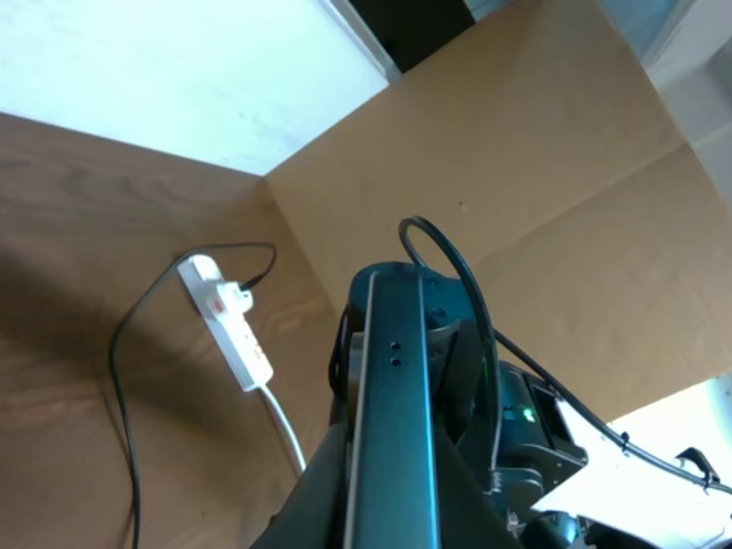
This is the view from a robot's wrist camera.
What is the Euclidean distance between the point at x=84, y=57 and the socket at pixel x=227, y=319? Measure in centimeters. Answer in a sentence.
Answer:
The point at x=84, y=57 and the socket at pixel x=227, y=319 are 35.5 cm apart.
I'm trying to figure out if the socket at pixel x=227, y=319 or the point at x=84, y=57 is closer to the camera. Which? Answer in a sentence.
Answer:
Between the point at x=84, y=57 and the socket at pixel x=227, y=319, the nearer to the camera turns out to be the point at x=84, y=57.
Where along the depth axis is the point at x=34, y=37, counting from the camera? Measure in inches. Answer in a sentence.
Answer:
In this image, the depth of the point at x=34, y=37 is roughly 20.4 in.
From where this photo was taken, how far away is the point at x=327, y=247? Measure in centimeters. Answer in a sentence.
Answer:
The z-distance from the camera to the point at x=327, y=247 is 109.2 cm.
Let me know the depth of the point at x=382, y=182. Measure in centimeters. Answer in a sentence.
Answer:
The distance between the lens and the point at x=382, y=182 is 103.0 cm.
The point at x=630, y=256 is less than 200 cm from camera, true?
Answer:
Yes.
